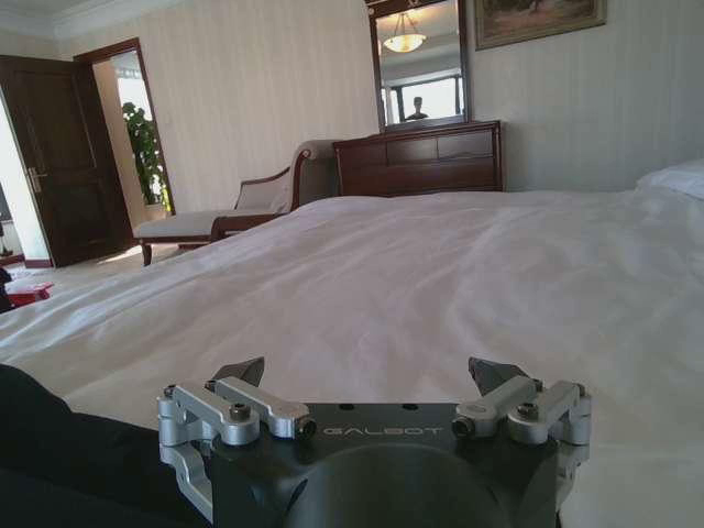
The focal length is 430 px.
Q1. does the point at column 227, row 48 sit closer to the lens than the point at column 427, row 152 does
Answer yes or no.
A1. No

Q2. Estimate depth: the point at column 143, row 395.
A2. About 0.37 metres

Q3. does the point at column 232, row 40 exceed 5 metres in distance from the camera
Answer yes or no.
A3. No

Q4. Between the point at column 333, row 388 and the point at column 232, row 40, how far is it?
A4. About 4.10 metres

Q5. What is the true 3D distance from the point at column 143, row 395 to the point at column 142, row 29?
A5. About 4.74 metres

